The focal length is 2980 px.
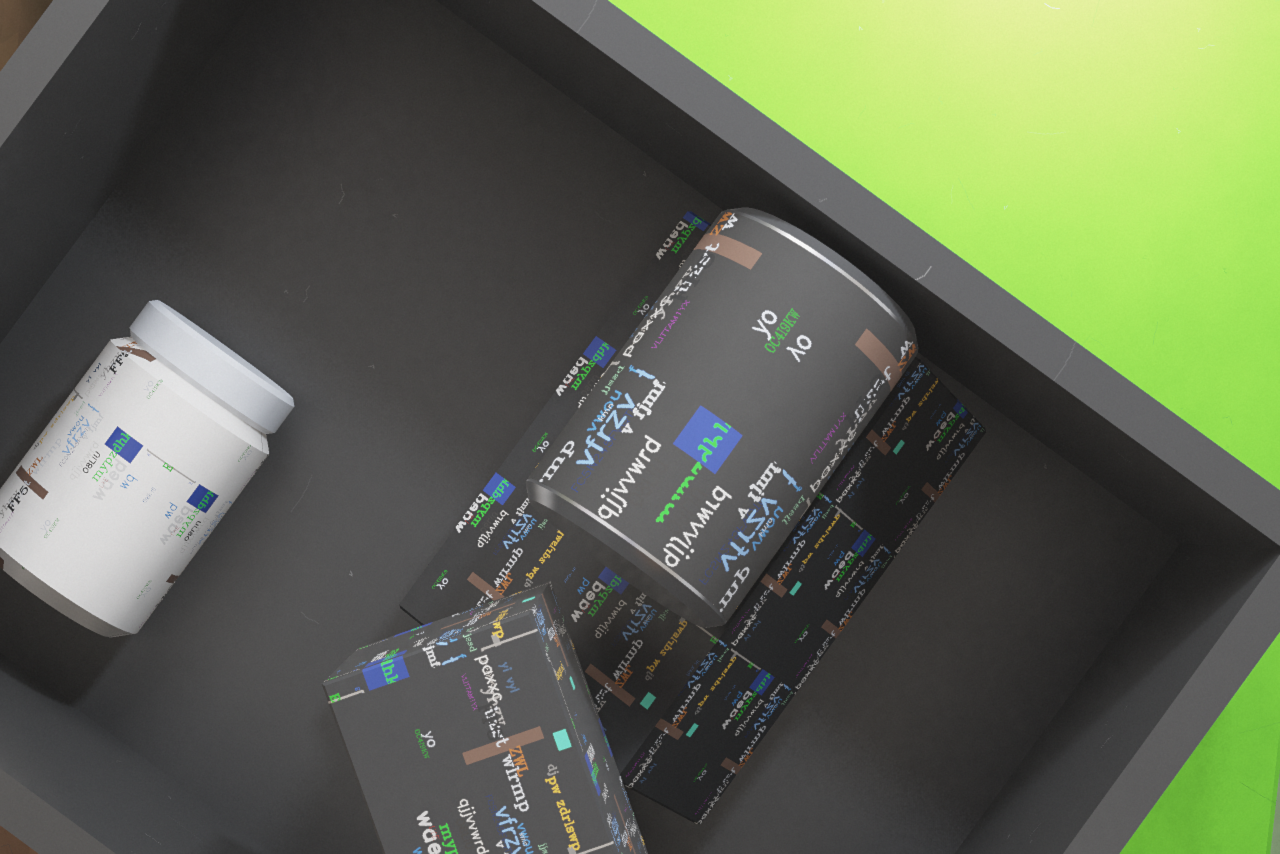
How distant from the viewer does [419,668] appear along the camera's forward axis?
850mm

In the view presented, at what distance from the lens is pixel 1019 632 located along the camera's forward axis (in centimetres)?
103.7

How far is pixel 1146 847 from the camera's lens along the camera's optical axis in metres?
1.039

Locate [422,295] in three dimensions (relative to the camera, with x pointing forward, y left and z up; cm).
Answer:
(104.0, 7.6, 4.6)

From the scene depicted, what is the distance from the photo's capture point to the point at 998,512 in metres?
1.039

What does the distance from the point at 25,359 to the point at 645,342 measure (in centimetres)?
26.5

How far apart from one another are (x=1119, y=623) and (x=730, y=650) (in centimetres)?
17.2

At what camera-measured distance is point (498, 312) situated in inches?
40.96

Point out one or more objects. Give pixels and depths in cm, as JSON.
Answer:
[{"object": "can", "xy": [724, 414], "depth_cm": 86.8}]

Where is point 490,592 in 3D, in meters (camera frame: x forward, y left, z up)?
(0.966, 0.049, -0.054)

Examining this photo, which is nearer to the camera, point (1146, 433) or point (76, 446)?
point (1146, 433)

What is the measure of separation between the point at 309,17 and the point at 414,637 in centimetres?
26.0

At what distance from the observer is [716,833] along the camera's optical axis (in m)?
1.035

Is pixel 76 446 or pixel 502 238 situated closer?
pixel 76 446

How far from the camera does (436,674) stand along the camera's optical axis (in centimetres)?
85.0

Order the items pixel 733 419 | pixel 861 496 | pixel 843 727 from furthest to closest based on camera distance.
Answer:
1. pixel 843 727
2. pixel 861 496
3. pixel 733 419

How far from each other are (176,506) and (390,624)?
0.317ft

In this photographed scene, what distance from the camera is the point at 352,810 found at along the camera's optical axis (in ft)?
3.396
